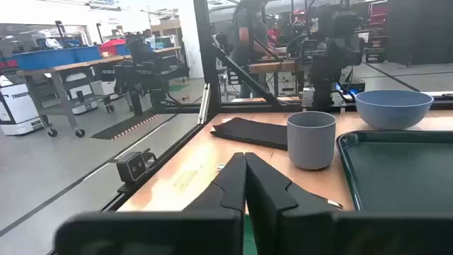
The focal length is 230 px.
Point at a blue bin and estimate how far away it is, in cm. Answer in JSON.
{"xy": [41, 59], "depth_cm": 223.8}
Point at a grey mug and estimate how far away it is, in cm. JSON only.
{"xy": [304, 149], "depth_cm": 39.9}
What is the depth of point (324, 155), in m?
0.401
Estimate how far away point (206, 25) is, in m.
0.707
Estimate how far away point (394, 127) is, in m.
0.504
